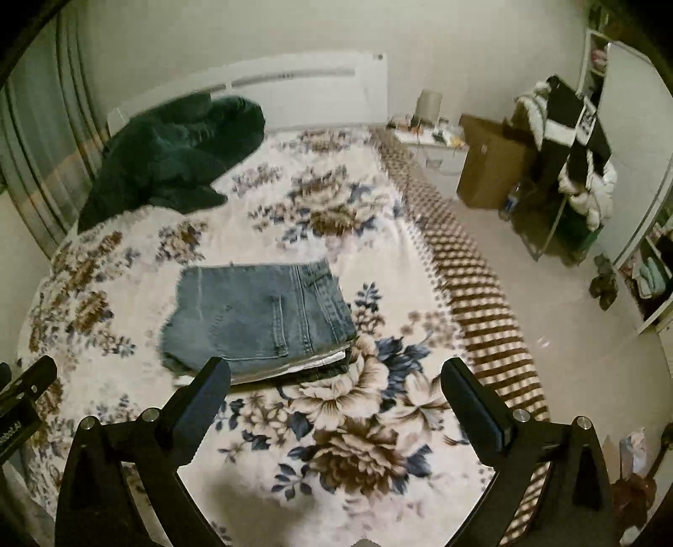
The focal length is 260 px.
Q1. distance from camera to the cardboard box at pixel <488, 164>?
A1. 127.4 cm

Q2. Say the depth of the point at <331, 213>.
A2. 73.5 cm

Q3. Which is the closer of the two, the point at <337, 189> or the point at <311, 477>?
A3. the point at <311, 477>

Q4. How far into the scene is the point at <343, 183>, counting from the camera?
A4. 84.1 cm

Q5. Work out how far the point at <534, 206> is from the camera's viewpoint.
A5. 146.3 cm

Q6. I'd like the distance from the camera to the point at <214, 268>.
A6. 46.2 cm

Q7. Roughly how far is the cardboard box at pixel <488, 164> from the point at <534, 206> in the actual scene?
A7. 61.9 cm

